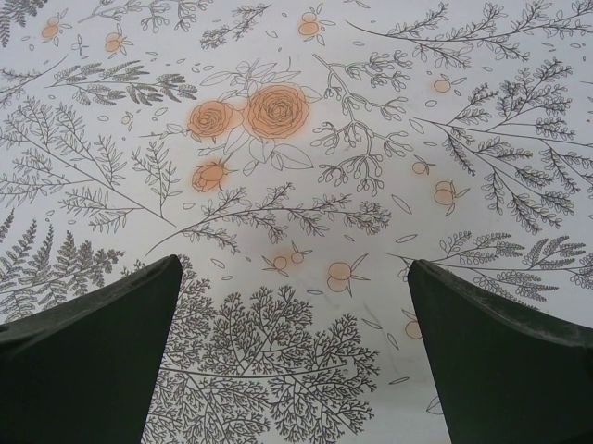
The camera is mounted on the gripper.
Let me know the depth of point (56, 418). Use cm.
7.5
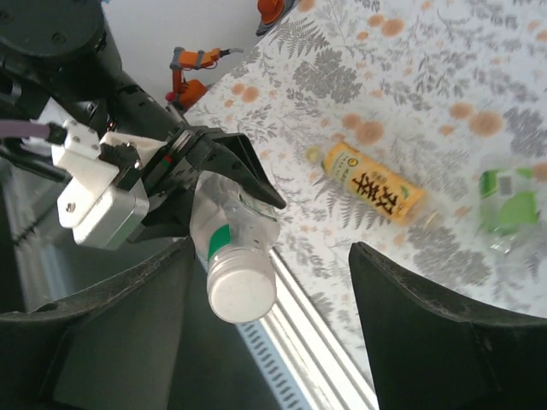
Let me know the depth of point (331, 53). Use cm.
67.0
